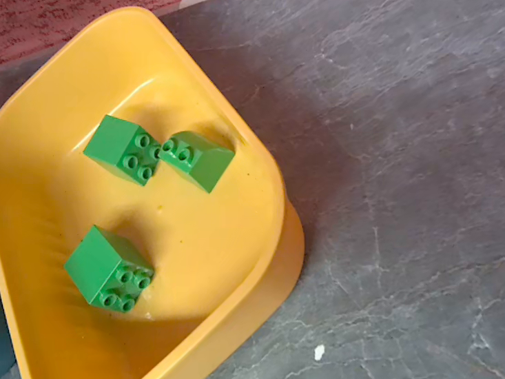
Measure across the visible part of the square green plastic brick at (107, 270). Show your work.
True size ≈ 4.8 cm
Opposite edges: (76, 248), (140, 294)
Size in the image = √((140 - 76)² + (294 - 248)²) = 79 px
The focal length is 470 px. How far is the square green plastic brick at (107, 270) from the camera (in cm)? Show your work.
Distance from the camera = focal length × true size / size in the image = 470 × 4.8 / 79 = 28.6 cm
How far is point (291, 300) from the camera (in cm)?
26.5
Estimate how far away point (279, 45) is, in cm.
35.3
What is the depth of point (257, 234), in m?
0.29
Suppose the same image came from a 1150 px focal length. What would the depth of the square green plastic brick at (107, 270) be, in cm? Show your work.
Distance from the camera = focal length × true size / size in the image = 1150 × 4.8 / 79 = 69.9 cm
